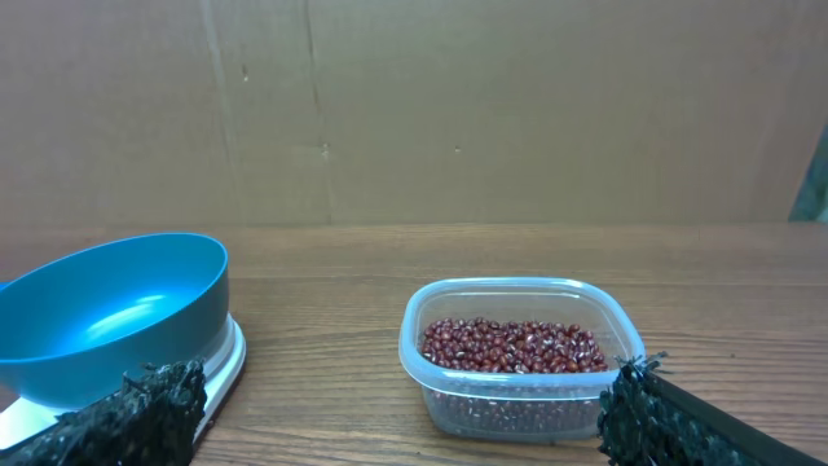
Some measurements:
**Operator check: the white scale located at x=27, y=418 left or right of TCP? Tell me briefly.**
From what I can see, left.

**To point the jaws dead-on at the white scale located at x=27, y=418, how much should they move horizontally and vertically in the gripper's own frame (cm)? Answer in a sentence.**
It's 27.9 centimeters to the left and 17.9 centimeters down.

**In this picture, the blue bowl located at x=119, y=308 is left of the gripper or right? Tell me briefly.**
Going by the photo, left.

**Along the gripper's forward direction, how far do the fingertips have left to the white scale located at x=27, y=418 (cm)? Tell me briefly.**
14.5 centimeters in the pointing direction.

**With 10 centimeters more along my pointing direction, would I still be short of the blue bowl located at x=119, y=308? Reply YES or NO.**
YES

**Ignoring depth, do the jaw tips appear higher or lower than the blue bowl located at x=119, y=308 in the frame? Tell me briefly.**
The jaw tips are lower in the frame.

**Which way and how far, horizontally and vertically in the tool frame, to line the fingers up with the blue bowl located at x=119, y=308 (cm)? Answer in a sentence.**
In the tool frame, pointing the fingers straight at the blue bowl located at x=119, y=308 calls for a shift of 26.2 centimeters to the left and 14.7 centimeters down.

